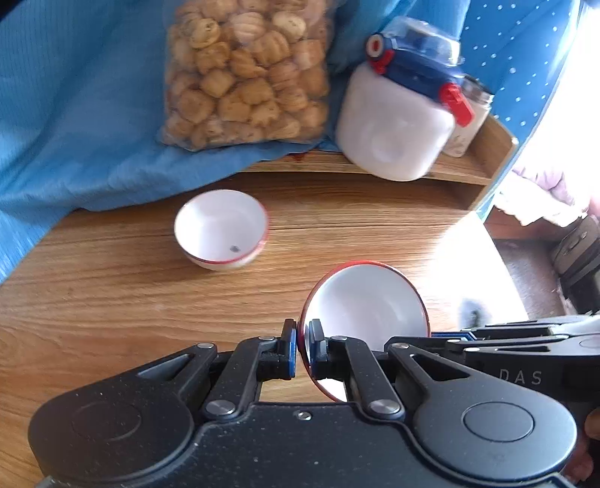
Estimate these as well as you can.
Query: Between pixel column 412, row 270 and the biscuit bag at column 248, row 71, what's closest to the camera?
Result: The biscuit bag at column 248, row 71.
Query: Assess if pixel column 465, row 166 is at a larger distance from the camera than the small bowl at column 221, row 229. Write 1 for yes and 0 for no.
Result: 1
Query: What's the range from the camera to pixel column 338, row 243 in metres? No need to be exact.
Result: 0.30 metres.
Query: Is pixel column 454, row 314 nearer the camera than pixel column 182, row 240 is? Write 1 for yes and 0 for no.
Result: 0
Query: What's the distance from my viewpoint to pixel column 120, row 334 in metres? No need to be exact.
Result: 0.20 metres.
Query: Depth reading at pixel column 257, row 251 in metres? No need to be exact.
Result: 0.24 metres.
